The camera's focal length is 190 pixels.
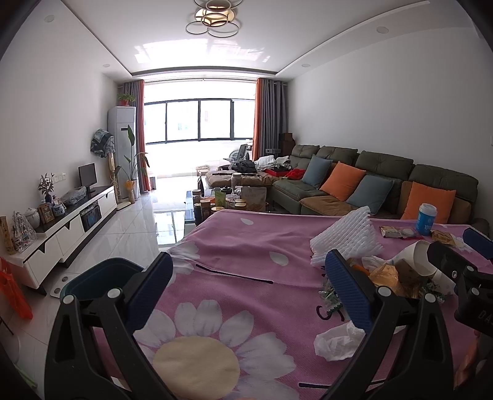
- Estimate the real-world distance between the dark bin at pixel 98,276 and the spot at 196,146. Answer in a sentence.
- Between the dark bin at pixel 98,276 and the spot at 196,146, the distance is 4.60m.
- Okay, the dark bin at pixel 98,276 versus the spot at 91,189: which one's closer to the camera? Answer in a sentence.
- Looking at the dark bin at pixel 98,276 and the spot at 91,189, what sits nearer the lens is the dark bin at pixel 98,276.
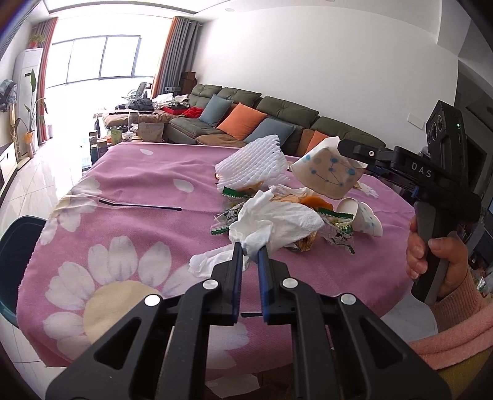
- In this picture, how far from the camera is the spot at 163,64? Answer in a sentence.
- The camera is separated from the spot at 163,64 by 2.45m.
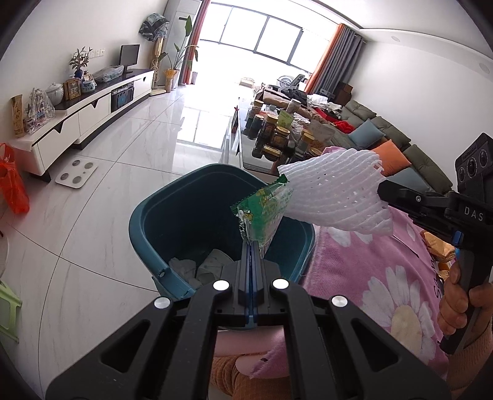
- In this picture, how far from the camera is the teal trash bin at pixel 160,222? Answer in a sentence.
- The teal trash bin at pixel 160,222 lies at roughly 0.20m from the camera.
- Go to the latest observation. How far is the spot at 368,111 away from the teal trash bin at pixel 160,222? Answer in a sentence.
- The real-world distance between the spot at 368,111 and the teal trash bin at pixel 160,222 is approximately 2.78m.
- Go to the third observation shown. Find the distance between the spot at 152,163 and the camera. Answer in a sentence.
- The distance from the camera to the spot at 152,163 comes out to 1.16m.
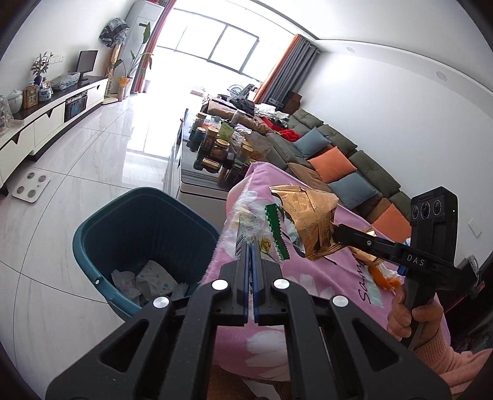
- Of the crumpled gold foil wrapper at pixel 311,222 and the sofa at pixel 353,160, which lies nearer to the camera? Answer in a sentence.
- The crumpled gold foil wrapper at pixel 311,222 and the sofa at pixel 353,160 differ in depth, and the closer of them is the crumpled gold foil wrapper.
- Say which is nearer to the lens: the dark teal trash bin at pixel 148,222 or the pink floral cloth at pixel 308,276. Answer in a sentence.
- Comparing how far the dark teal trash bin at pixel 148,222 and the pink floral cloth at pixel 308,276 are from the camera, the nearer is the pink floral cloth.
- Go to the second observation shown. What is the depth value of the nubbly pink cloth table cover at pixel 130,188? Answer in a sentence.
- In camera coordinates, the nubbly pink cloth table cover at pixel 130,188 has a depth of 0.24m.
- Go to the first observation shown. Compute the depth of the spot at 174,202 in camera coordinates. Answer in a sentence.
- Relative to the camera, the spot at 174,202 sits at a depth of 2.78m.
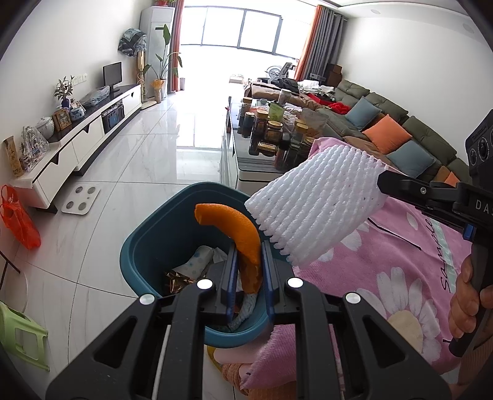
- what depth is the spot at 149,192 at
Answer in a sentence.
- Measured from the camera, the spot at 149,192 is 1.09m away.
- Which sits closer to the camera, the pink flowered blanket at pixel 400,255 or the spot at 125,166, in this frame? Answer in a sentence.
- Of the pink flowered blanket at pixel 400,255 and the spot at 125,166, the one in front from the camera's view is the pink flowered blanket at pixel 400,255.
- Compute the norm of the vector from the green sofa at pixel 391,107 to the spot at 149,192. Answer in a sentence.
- The estimated distance from the spot at 149,192 to the green sofa at pixel 391,107 is 2.40m.
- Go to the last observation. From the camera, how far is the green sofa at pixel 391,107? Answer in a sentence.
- The distance between the lens and the green sofa at pixel 391,107 is 1.44m.
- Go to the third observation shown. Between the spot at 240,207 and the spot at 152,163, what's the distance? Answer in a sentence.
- A string stretched from the spot at 240,207 to the spot at 152,163 would measure 1.24m.
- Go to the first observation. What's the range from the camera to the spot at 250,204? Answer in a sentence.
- The estimated depth of the spot at 250,204 from the camera is 1.15m.
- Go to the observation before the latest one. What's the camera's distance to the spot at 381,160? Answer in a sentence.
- The distance from the camera to the spot at 381,160 comes out to 1.66m.
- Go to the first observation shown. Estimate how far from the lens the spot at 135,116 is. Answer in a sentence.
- The spot at 135,116 has a depth from the camera of 2.61m.
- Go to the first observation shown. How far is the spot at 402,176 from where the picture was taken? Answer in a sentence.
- The distance between the lens and the spot at 402,176 is 1.20m.
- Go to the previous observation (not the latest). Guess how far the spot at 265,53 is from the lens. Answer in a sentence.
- The spot at 265,53 has a depth from the camera of 3.61m.
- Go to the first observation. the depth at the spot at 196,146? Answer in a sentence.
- The estimated depth of the spot at 196,146 from the camera is 4.51m.
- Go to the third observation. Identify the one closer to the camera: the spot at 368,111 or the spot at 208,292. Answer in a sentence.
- When the spot at 368,111 and the spot at 208,292 are compared by distance to the camera, the closer is the spot at 208,292.
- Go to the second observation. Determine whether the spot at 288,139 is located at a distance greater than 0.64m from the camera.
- Yep
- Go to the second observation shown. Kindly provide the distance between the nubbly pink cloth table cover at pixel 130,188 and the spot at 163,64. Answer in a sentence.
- The Euclidean distance from the nubbly pink cloth table cover at pixel 130,188 to the spot at 163,64 measures 3.48m.
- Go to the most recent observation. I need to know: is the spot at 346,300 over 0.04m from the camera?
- Yep
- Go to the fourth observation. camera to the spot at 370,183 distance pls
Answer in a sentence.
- The z-distance from the camera to the spot at 370,183 is 1.54m.
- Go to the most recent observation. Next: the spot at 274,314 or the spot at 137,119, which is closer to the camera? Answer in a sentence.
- Of the spot at 274,314 and the spot at 137,119, nearest the camera position is the spot at 274,314.
